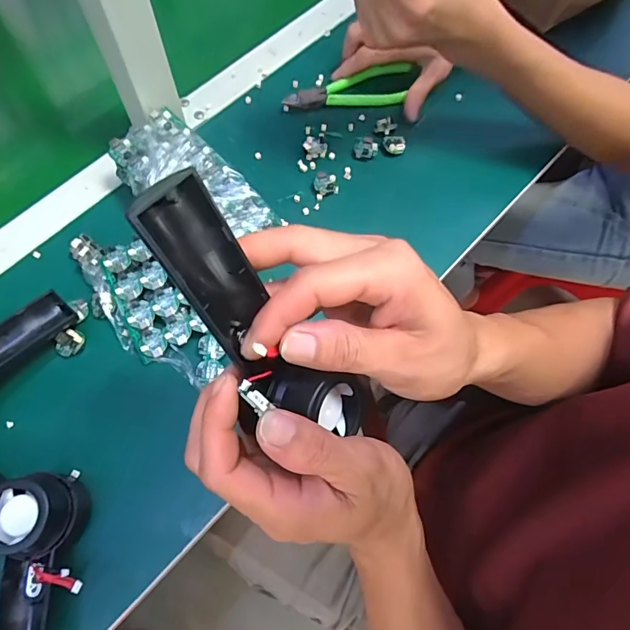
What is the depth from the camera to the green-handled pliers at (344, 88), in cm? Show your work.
Edges: (283, 108), (406, 89)
Actual size across the line of sight ≈ 14.0 cm
Size in the image = √((406 - 283)² + (108 - 89)²) = 124 px
Focal length ≈ 440 px
Depth = focal length · actual size / size in the image = 440 · 14.0 / 124 = 49.7 cm
